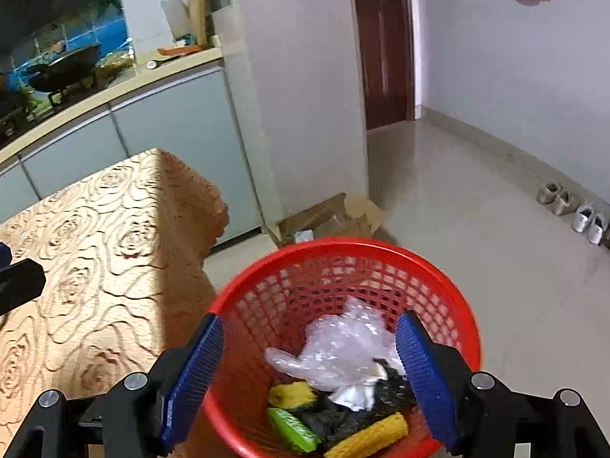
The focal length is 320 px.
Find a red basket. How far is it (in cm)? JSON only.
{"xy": [267, 306], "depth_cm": 28.9}
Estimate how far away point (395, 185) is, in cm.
150.9
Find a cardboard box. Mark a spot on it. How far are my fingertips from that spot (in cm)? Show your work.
Where the fingertips would meet: at (312, 327), depth ~ 12.9 cm
Cardboard box: at (340, 217), depth ~ 101.6 cm
Forward = object depth - fingertip depth = 101.6 - 12.9 = 88.7 cm
Right of the fingertips ~ 9.4 cm
Down from the fingertips ~ -10.4 cm
Total distance = sqrt(forward**2 + right**2 + down**2) = sqrt(88.7**2 + 9.4**2 + (-10.4)**2) = 89.8 cm
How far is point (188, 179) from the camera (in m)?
0.595
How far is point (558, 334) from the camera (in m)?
0.783
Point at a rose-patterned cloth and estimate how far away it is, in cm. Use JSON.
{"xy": [122, 242], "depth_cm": 32.5}
